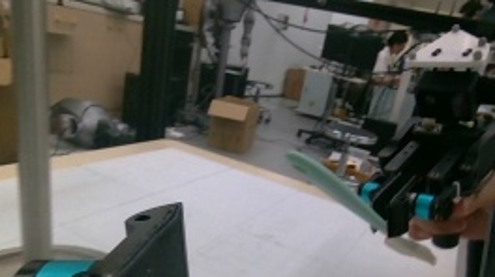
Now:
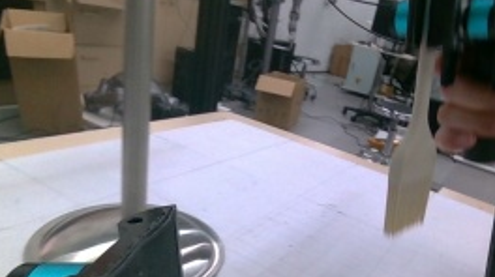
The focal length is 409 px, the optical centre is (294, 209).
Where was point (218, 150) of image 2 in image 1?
[152, 181]
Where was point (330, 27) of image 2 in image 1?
[283, 52]
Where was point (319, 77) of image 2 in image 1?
[273, 101]
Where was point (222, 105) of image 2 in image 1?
[174, 131]
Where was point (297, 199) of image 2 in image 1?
[232, 231]
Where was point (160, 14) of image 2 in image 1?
[107, 39]
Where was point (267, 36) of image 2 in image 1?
[218, 61]
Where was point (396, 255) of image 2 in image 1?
out of view
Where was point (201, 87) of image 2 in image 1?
[147, 113]
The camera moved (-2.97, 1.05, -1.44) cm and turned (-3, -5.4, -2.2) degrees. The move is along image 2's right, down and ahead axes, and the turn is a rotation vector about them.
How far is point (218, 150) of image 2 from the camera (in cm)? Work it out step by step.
In image 1: (152, 181)
Lens distortion: small
With the camera's turn undone = (152, 181) rotated by (3, 5.4, 2.2) degrees = (195, 156)
Disparity in x = 195 - 218 = -23 px
Pixels from centre = 195 - 294 = -99 px
Depth = (focal length * move right - pixels from centre * move ahead) / disparity = (409 * (-2.97) - (-99) * (-1.44)) / (-23) = (-1214.73 - 142.56) / (-23) = -1357.29 / (-23) = 59.0 cm
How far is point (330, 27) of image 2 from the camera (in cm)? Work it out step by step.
In image 1: (283, 52)
Lens distortion: small
With the camera's turn undone = (283, 52) rotated by (3, 5.4, 2.2) degrees = (328, 27)
Disparity in x = 328 - 330 = -2 px, too small to triangulate
Depth: about 418.7 cm
